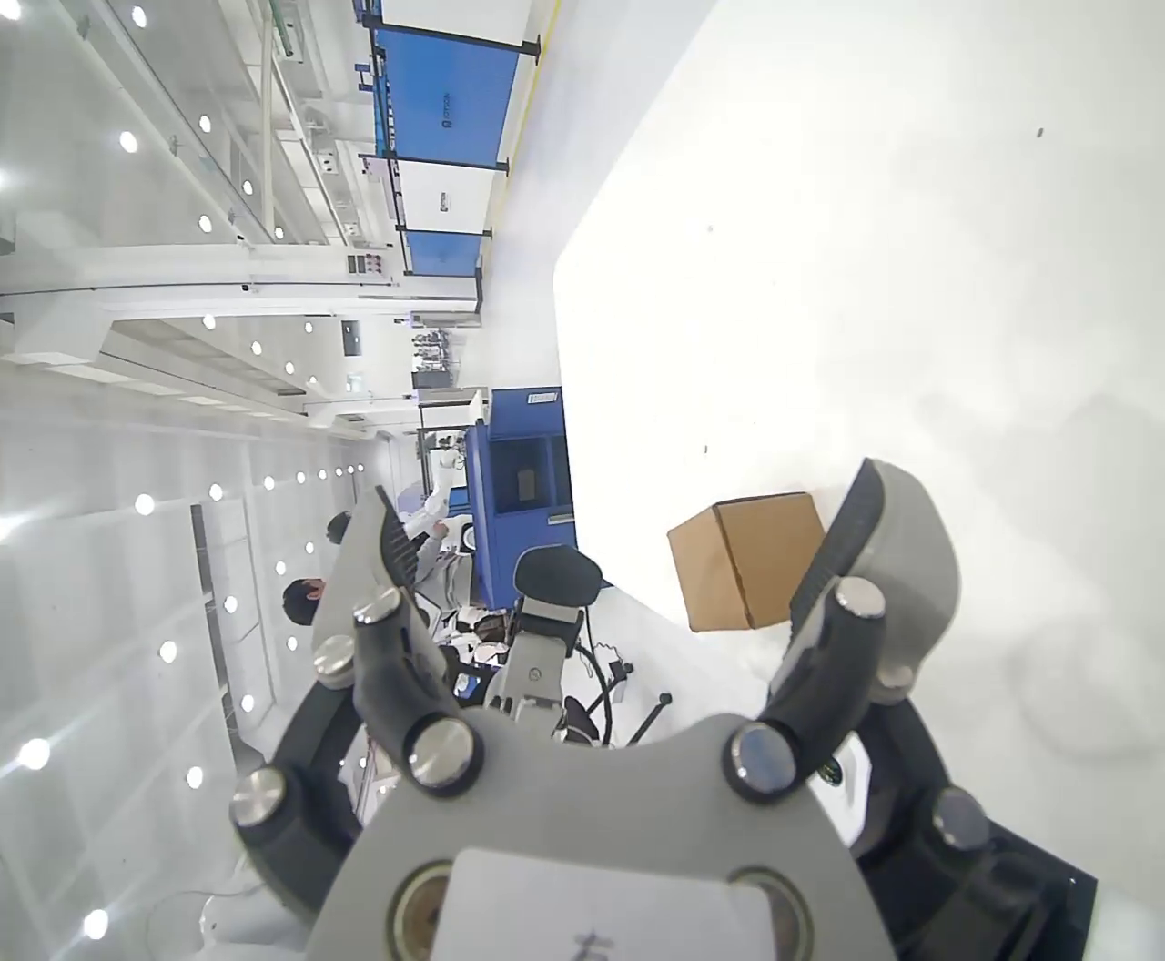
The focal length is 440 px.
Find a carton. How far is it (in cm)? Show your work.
Position in the image: (750, 561)
Edge pixels: (737, 499), (769, 626)
Apparent size = √((769 − 737)² + (626 − 499)²) = 131 px
Physical size ≈ 8.5 cm
Depth = focal length × physical size / apparent size = 440 × 8.5 / 131 = 28.5 cm
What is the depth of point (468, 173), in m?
4.18
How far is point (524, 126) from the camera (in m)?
3.62
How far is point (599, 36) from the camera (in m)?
2.17
